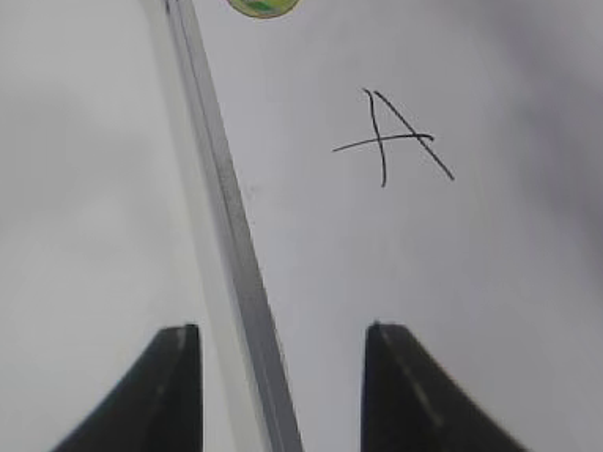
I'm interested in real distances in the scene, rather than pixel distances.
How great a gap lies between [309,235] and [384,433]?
35.1 cm

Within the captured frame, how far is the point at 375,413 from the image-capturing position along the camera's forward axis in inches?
4.26

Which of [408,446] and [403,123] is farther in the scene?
[403,123]

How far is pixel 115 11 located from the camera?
0.507 m

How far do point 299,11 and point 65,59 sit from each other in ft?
0.519

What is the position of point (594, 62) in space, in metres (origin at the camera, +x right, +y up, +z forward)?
(0.196, 0.110, 0.526)

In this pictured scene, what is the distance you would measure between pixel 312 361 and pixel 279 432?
41 mm

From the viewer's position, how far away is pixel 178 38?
1.633ft

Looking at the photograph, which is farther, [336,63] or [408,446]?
[336,63]

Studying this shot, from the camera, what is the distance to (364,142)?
48.2 cm

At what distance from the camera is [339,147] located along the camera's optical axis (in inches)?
18.88

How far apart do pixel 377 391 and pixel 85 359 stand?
336 mm

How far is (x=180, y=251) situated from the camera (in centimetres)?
44.4

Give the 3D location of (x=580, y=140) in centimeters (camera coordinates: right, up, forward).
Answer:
(17.7, 5.4, 50.0)

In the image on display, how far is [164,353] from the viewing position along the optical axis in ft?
0.344

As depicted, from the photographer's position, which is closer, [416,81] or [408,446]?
[408,446]

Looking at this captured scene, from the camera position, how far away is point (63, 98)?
0.477 m

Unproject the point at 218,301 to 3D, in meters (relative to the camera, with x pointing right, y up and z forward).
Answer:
(-0.047, -0.042, 0.435)

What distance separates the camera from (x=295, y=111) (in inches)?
19.13

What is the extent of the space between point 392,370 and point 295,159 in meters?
0.375

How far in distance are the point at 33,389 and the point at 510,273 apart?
0.272 metres
